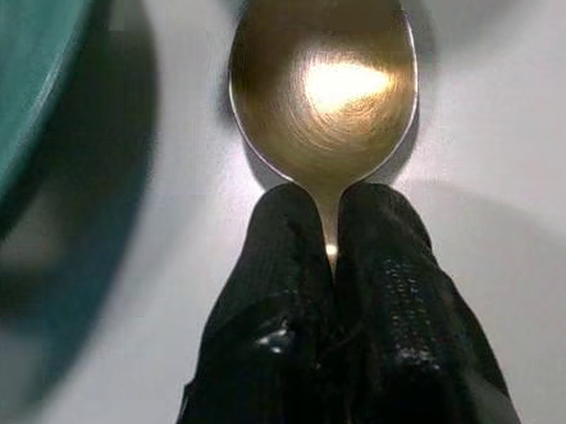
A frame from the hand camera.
Can you tell how far pixel [255, 196] is from the camera? Answer: In this image, the depth of pixel [255, 196] is roughly 110mm.
How far off is pixel [104, 251] from whoever took this picture? Answer: Along the camera's viewing axis, pixel [104, 251] is 113mm out.
Checking: how far is pixel [27, 350] from pixel [220, 317]? Answer: Measured in 3D, the distance from pixel [27, 350] to pixel [220, 317] is 62mm.
